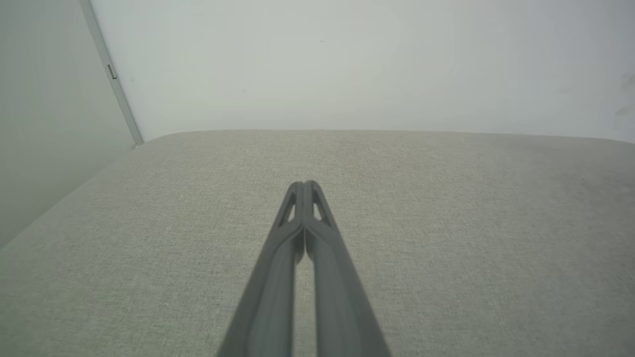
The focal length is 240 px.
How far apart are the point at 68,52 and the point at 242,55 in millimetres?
385

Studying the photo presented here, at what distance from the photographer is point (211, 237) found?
249mm

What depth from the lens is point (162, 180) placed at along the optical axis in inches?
13.56

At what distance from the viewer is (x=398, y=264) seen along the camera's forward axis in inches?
8.87

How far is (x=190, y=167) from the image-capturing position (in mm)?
373

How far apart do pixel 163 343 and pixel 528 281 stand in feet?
1.006

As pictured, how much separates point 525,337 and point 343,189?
213mm

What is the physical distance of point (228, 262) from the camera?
22.6 centimetres

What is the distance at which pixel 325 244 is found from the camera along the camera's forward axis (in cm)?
7.3

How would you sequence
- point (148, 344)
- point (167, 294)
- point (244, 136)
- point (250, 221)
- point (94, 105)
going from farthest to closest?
point (94, 105)
point (244, 136)
point (250, 221)
point (167, 294)
point (148, 344)

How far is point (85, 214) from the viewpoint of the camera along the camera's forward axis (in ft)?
0.953

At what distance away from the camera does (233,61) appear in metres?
0.622

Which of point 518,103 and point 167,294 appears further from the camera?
point 518,103

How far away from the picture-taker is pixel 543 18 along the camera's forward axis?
21.07 inches

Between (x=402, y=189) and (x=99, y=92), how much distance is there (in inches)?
30.14

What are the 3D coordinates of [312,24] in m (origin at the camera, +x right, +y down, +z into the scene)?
(-0.011, -0.351, 0.570)

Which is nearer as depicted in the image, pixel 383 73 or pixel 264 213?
pixel 264 213

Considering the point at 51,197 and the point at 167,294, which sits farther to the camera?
the point at 51,197

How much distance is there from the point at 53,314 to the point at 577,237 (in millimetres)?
504

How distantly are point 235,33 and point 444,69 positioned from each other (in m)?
0.527

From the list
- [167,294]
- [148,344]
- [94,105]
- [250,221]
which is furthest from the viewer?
[94,105]

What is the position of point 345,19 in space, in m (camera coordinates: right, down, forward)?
(0.065, -0.358, 0.562)

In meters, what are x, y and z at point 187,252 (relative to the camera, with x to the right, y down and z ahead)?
(-0.127, 0.079, 0.236)
